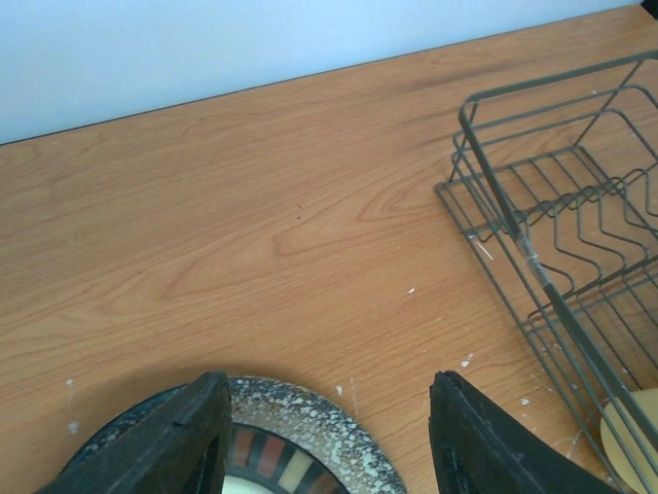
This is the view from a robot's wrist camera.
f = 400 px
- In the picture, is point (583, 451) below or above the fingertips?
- below
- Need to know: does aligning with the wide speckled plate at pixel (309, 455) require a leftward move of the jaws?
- yes
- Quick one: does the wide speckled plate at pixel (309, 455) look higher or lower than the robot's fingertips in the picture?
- lower
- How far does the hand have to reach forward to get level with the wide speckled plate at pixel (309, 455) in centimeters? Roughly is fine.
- approximately 10 centimetres
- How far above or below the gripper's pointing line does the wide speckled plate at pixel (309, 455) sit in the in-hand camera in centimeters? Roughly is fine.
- 15 centimetres down
